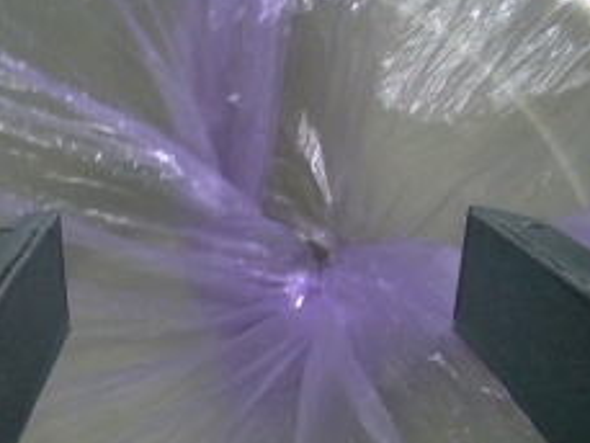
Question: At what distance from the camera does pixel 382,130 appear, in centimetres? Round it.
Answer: 20 cm

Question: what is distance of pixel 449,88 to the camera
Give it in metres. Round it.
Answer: 0.18 m

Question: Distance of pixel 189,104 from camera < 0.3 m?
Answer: Yes

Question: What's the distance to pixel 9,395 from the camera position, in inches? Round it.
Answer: 3 in

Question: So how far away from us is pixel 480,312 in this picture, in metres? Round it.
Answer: 0.10 m

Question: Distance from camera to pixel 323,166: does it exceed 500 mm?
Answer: No

